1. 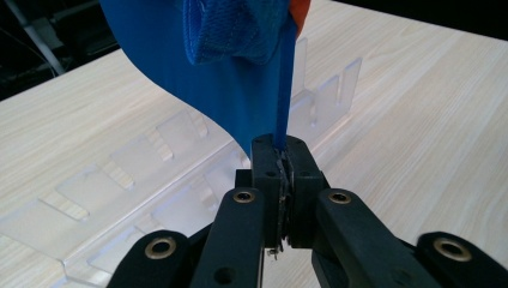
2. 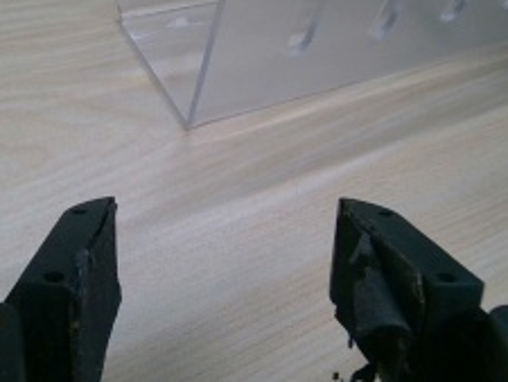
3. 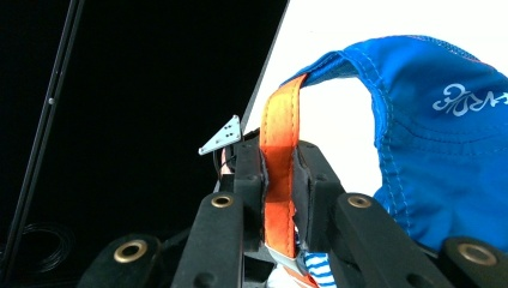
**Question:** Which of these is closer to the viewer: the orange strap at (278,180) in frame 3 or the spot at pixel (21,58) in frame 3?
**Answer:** The orange strap at (278,180) in frame 3.

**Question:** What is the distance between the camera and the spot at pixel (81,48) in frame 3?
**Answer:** 96.0 cm.

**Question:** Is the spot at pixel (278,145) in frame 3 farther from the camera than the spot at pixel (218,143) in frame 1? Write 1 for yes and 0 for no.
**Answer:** 0

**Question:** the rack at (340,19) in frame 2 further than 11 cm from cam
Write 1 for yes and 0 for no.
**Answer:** 1

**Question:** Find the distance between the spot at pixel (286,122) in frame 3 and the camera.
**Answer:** 11.1 cm.

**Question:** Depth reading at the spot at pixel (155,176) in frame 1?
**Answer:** 22.8 cm.

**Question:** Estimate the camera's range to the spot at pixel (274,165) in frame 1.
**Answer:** 8.8 cm.

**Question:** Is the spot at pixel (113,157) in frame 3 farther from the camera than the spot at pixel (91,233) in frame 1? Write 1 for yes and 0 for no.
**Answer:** 1

